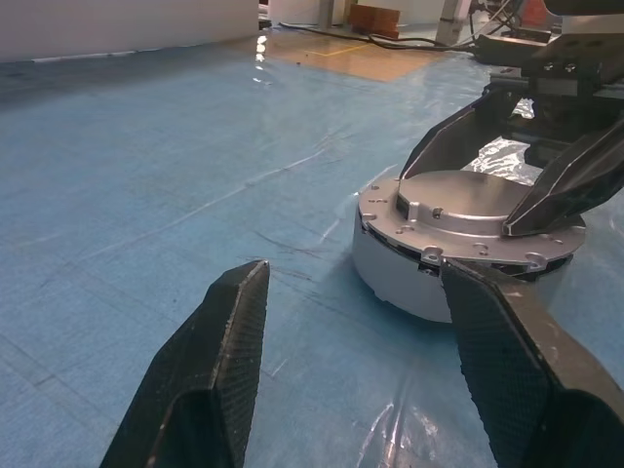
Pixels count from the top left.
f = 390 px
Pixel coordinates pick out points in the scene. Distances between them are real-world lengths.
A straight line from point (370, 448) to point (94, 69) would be 55.3 centimeters long.
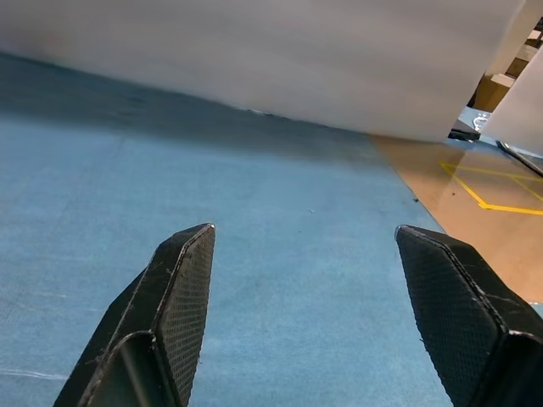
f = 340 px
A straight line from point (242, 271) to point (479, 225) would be 32.8 centimeters long.
